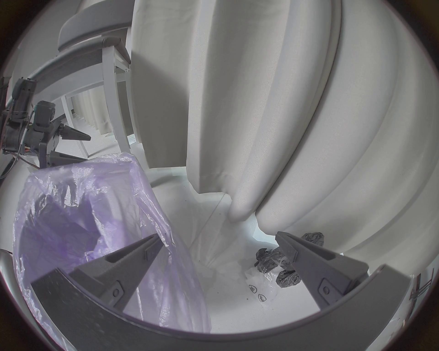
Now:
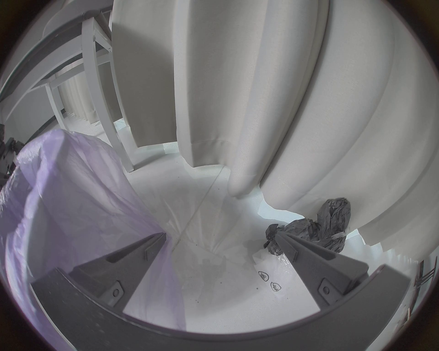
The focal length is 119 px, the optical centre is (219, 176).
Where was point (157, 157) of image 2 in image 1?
[166, 180]
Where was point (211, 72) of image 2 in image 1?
[221, 122]
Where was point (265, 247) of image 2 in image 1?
[255, 265]
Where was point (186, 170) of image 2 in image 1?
[193, 194]
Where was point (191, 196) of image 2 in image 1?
[196, 218]
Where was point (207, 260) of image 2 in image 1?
[206, 273]
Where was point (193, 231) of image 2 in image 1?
[196, 248]
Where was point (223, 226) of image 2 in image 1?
[222, 246]
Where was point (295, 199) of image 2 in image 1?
[282, 228]
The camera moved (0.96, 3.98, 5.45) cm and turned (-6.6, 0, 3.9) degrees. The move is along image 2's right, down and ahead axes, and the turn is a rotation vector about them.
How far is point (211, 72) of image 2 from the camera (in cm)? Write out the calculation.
In image 1: (221, 122)
Lens distortion: too large to triangulate
Depth ≈ 16.1 cm
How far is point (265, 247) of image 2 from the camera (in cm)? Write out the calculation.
In image 1: (255, 265)
Lens distortion: too large to triangulate
Depth ≈ 20.1 cm
